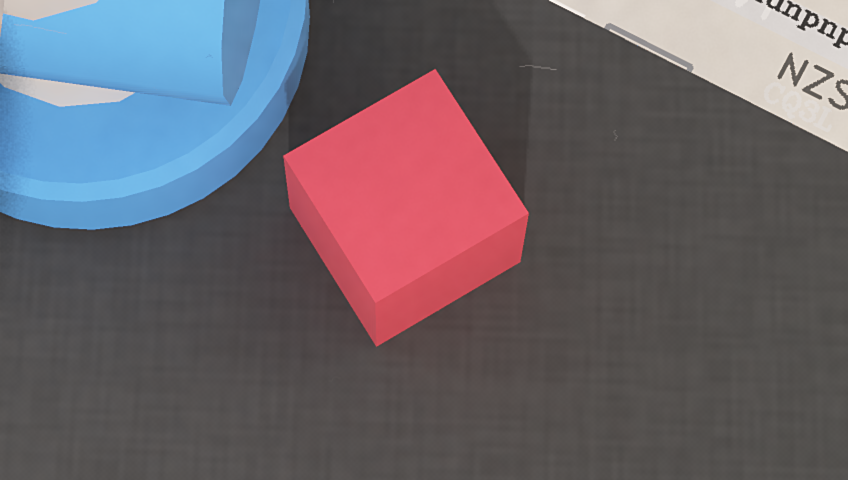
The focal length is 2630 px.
The estimated depth of the block located at (x=406, y=207) from the camera is 27.9 inches.
By my estimate, the spot at (x=803, y=15) is 30.6 inches from the camera.
From the camera's viewpoint, the farther of the spot at (x=406, y=421) and the spot at (x=172, y=2) is the spot at (x=406, y=421).
